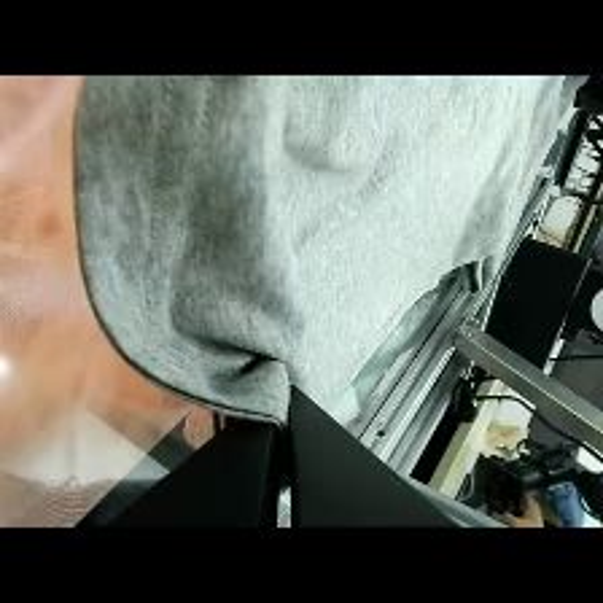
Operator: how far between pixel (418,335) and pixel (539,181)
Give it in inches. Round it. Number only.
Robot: 15
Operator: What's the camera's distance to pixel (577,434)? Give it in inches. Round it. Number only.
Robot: 19
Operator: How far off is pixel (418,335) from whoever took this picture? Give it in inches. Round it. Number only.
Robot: 20
